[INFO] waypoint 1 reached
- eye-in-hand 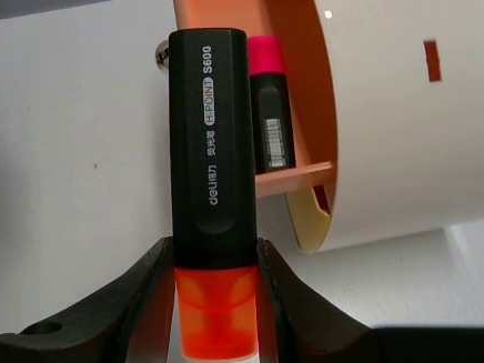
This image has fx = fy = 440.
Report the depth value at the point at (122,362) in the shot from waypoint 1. about 71 mm
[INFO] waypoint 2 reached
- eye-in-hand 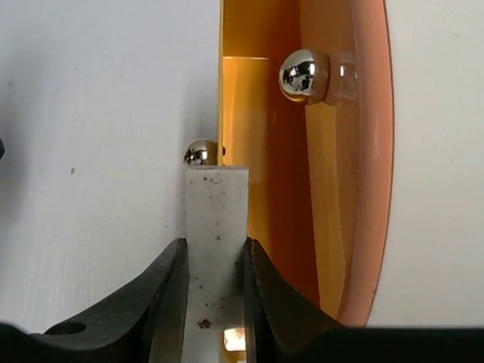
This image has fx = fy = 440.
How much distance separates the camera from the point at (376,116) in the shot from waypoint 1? about 232 mm
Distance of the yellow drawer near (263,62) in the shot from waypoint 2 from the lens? about 304 mm
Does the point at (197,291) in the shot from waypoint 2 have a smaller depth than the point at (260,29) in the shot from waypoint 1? yes
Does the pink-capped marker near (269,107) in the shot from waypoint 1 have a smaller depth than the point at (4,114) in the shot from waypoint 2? yes
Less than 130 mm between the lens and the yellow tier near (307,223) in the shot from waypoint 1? no
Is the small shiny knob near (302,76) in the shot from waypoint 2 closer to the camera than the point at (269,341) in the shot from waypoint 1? no
